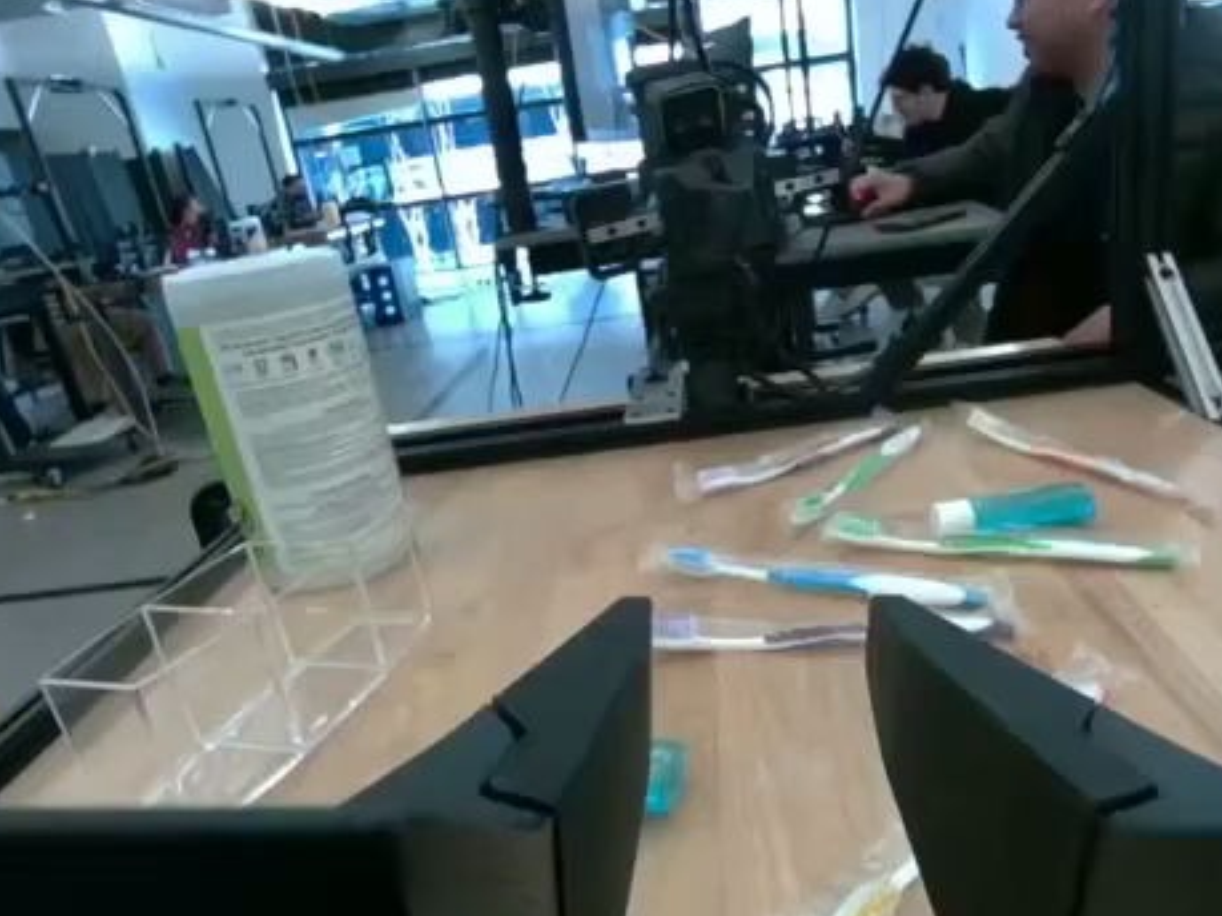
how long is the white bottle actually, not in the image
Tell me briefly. It comes to about 20.3 cm.
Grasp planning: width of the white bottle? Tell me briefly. 10.2 cm
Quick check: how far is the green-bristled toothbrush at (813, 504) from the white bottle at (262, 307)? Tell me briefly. Straight line: 36.3 cm.
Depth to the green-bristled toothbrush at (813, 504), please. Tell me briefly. 58.0 cm, roughly.
